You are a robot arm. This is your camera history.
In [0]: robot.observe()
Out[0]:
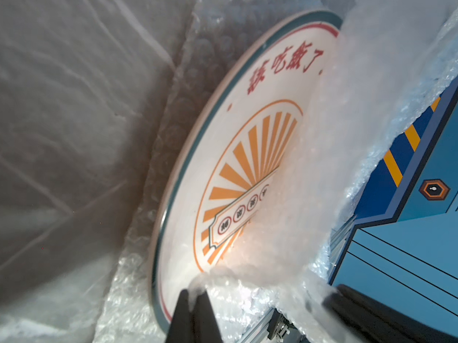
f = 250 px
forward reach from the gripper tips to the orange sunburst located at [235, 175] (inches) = 2.0
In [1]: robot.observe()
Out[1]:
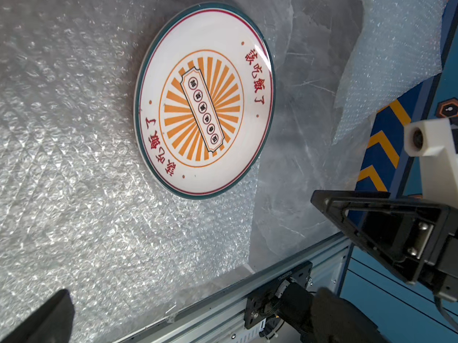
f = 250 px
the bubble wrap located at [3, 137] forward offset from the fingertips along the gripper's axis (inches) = 3.8
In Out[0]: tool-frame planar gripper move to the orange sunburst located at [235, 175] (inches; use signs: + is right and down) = [0.8, -0.9]
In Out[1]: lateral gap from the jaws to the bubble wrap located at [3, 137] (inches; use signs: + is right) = -5.2
